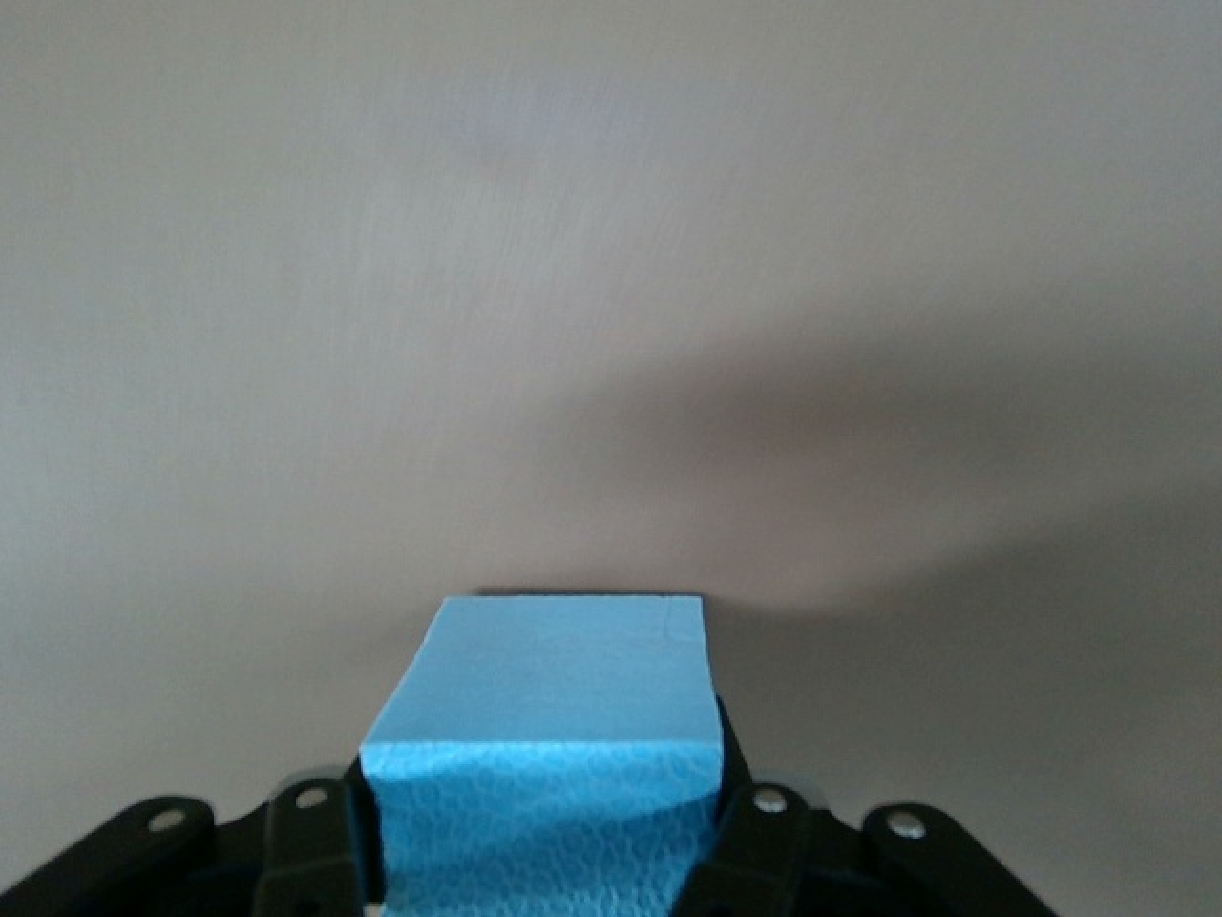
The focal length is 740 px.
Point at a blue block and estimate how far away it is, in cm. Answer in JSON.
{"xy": [541, 755], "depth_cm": 11.6}
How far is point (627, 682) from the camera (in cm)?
13.5
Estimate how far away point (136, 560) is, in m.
0.187
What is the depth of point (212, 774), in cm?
19.6
